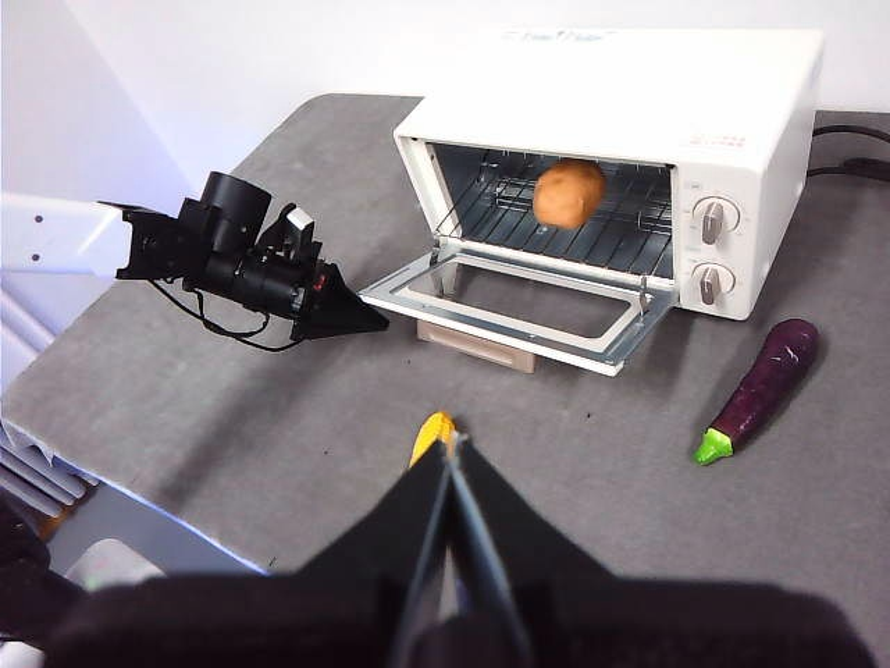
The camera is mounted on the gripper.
1. Split the photo with one vertical cut so the round brownish potato and the purple eggplant land in different parts: is the purple eggplant in the left or right part?
right
2. To look directly at the purple eggplant, should a person facing the camera head-on turn right or left?
left
